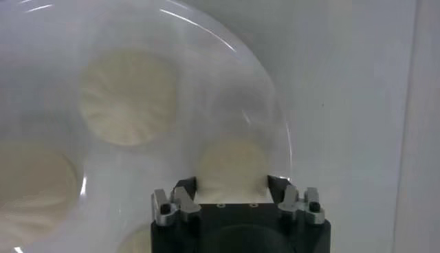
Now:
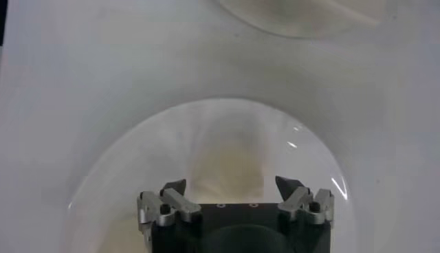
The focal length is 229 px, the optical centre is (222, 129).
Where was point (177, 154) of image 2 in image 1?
[60, 65]
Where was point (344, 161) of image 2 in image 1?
[283, 84]
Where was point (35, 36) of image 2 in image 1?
out of view
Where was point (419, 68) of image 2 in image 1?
out of view
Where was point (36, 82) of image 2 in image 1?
out of view
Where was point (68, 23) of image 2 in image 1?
out of view
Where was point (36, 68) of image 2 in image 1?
out of view
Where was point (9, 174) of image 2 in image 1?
out of view
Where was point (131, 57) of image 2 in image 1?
out of view
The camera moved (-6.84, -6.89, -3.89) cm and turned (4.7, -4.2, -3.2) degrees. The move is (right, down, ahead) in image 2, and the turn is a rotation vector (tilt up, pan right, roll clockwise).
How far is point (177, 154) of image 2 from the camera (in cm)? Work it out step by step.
In image 1: (60, 65)
Lens distortion: small
Corrected for the turn = (60, 65) rotated by (-4.7, 4.2, 3.2) degrees = (90, 79)
Parallax in x = 90 - 177 = -87 px
Pixels from centre = 90 - 222 = -132 px
Depth = (focal length * move right - pixels from centre * move ahead) / parallax = (229 * (-6.84) - (-132) * (-3.89)) / (-87) = (-1566.36 - 513.48) / (-87) = -2079.84 / (-87) = 23.9 cm
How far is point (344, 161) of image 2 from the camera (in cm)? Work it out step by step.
In image 1: (283, 84)
Lens distortion: small
Corrected for the turn = (283, 84) rotated by (-4.7, 4.2, 3.2) degrees = (302, 106)
Parallax in y = 106 - 161 = -55 px
Pixels from centre = 106 - 129 = -23 px
Depth = (focal length * move down - pixels from centre * move ahead) / parallax = (229 * (-6.89) - (-23) * (-3.89)) / (-55) = (-1577.81 - 89.47) / (-55) = -1667.28 / (-55) = 30.3 cm
